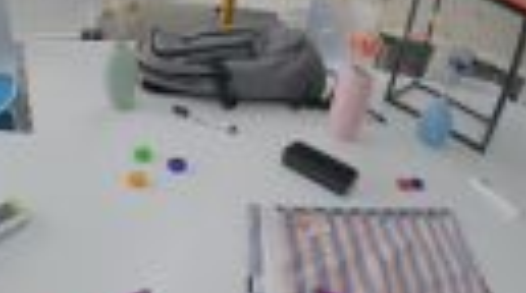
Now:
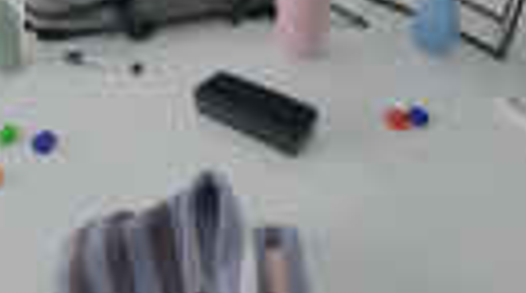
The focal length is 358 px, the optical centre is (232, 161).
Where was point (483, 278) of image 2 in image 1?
[454, 273]
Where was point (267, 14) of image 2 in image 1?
[318, 105]
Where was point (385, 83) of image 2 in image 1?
[396, 162]
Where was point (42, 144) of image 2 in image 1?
[175, 166]
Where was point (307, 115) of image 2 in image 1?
[353, 175]
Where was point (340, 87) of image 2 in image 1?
[367, 162]
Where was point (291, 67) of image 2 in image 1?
[335, 145]
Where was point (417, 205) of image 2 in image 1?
[414, 231]
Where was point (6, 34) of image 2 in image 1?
[130, 78]
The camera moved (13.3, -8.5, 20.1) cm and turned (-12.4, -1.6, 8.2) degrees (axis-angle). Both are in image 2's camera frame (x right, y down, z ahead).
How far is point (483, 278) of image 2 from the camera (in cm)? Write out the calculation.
In image 1: (454, 273)
Lens distortion: too large to triangulate
Depth by eye ≈ 24.8 cm
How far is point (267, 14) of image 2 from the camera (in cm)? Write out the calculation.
In image 1: (318, 105)
Lens distortion: too large to triangulate
Depth by eye ≈ 59.9 cm
